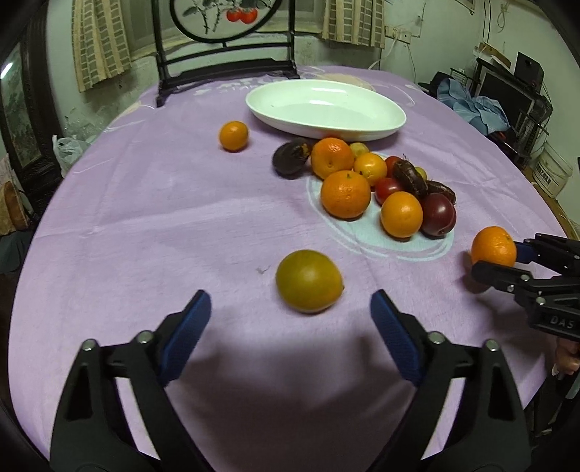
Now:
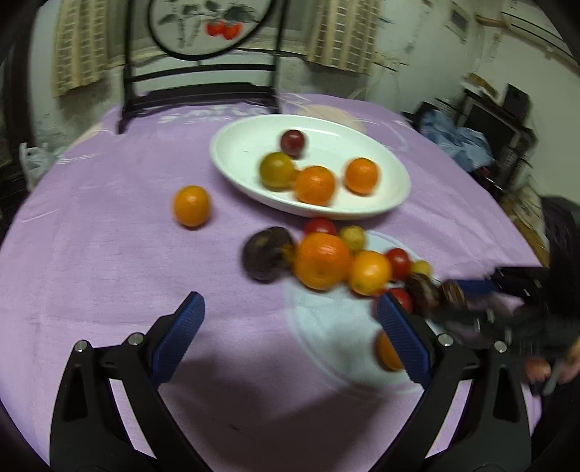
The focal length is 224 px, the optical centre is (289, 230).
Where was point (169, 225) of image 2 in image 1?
[216, 150]
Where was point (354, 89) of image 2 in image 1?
[371, 63]
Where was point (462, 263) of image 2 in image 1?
[460, 183]
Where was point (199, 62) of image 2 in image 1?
[224, 45]
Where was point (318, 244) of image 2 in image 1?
[327, 143]
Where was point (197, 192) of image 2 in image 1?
[237, 124]
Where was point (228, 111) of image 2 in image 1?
[254, 82]
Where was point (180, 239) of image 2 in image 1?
[225, 157]
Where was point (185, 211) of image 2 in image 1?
[229, 137]
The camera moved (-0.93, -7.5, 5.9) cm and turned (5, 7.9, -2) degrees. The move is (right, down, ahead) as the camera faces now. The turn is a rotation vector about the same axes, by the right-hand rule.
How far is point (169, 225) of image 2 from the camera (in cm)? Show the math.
Match in image 1: (216, 150)
Lens distortion: too large to triangulate
Depth by eye ≈ 18.8 cm
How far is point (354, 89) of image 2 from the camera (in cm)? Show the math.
Match in image 1: (371, 63)
Lens distortion: too large to triangulate
Depth by eye ≈ 104.0 cm
